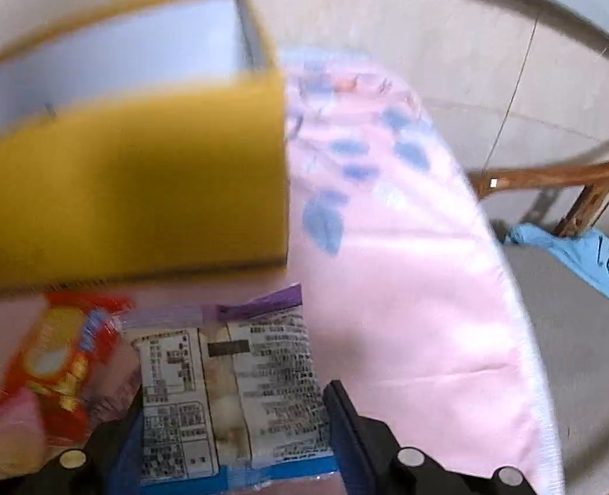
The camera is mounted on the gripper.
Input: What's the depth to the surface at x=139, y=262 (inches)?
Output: 6.8
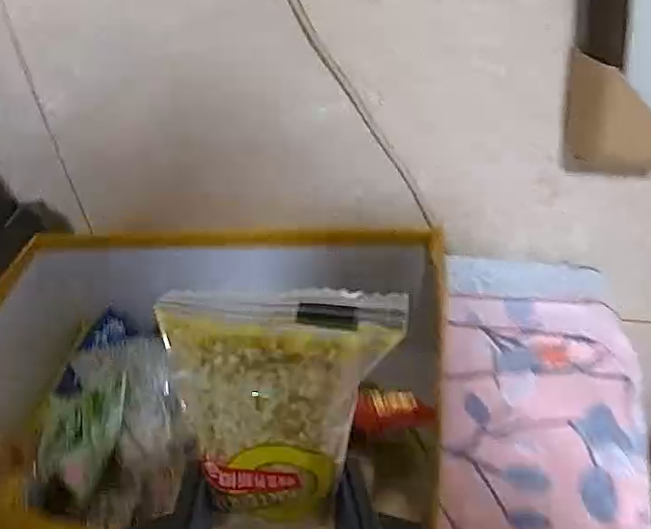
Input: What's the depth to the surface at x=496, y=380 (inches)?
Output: 16.1
